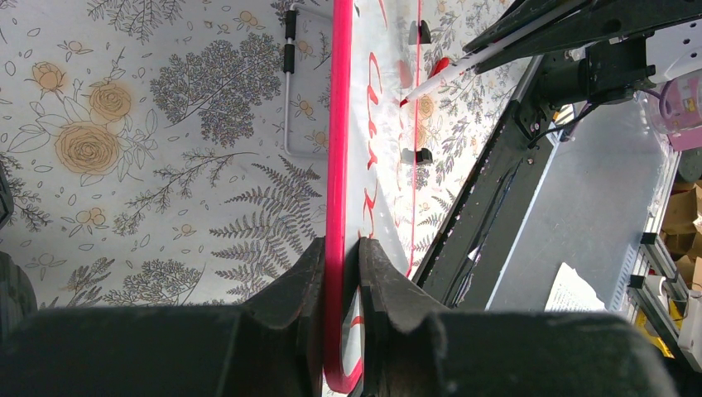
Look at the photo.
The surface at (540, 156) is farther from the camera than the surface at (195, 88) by 27.2 centimeters.
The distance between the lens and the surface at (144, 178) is 28.5 centimeters.
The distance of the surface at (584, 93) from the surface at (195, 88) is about 53.1 centimeters.
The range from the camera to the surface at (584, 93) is 52.3 centimeters.
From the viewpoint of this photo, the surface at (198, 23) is 30.7 centimeters away.
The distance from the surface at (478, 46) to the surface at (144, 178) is 26.9 centimeters.
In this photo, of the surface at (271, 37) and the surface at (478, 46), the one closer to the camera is the surface at (478, 46).
